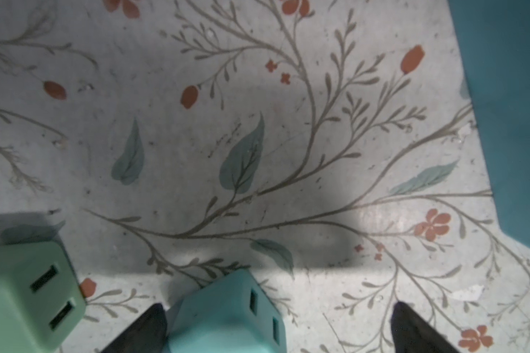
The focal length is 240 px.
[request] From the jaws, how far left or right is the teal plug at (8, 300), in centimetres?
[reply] Something like 9.7 cm left.
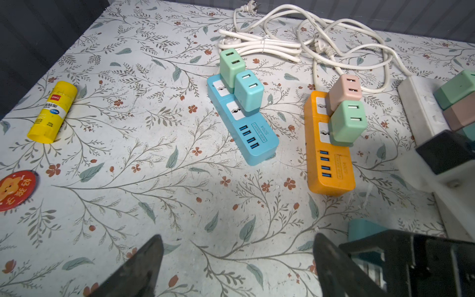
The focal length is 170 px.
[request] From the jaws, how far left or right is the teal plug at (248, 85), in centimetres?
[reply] Something like 1.7 cm right.
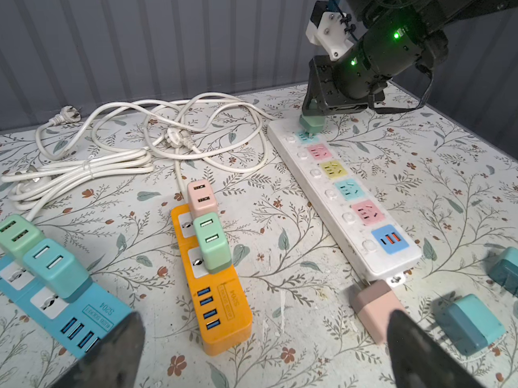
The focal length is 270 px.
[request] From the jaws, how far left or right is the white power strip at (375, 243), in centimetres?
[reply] Something like 13.6 cm right.
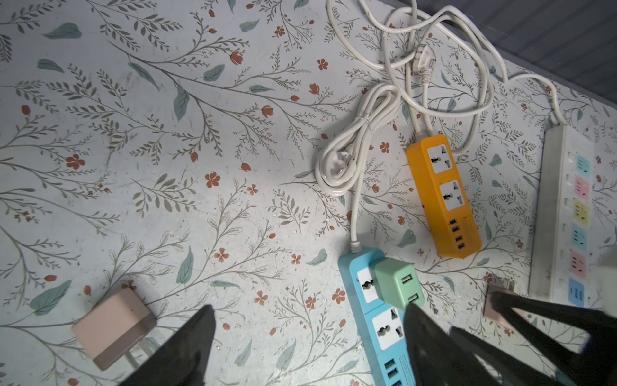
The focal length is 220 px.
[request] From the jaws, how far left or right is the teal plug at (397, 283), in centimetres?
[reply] Something like 8.6 cm right.
